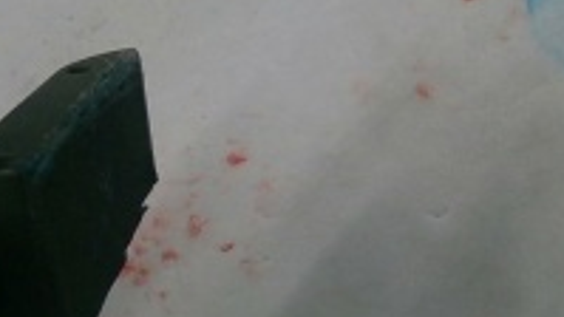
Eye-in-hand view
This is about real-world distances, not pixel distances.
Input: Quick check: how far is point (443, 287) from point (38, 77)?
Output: 120 mm
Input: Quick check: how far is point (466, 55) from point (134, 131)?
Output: 78 mm
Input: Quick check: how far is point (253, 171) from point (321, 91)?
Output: 25 mm
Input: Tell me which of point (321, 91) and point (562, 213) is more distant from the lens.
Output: Point (321, 91)
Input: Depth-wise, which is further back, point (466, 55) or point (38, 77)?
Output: Point (38, 77)
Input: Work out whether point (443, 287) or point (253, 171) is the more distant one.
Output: Point (253, 171)
